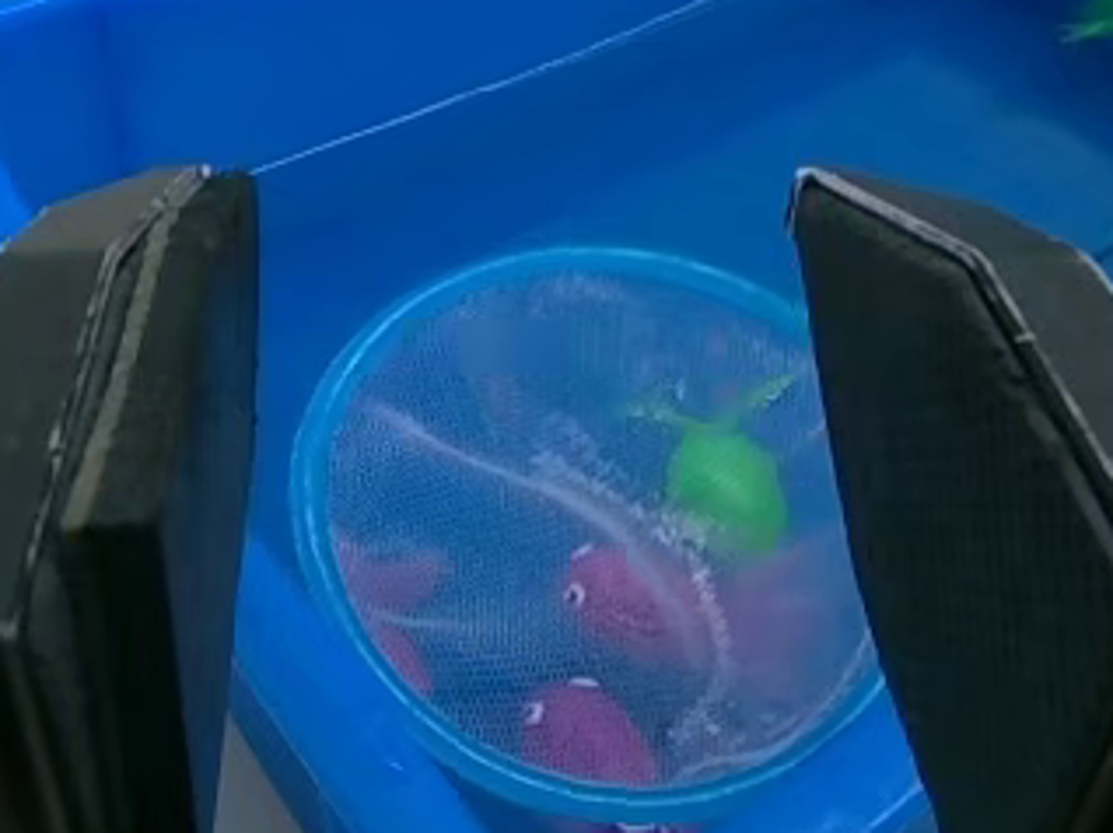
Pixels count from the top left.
1. how wide would u say the pink fish at pixel x=635, y=596 is
Answer in mm. Leave out the unit.
21
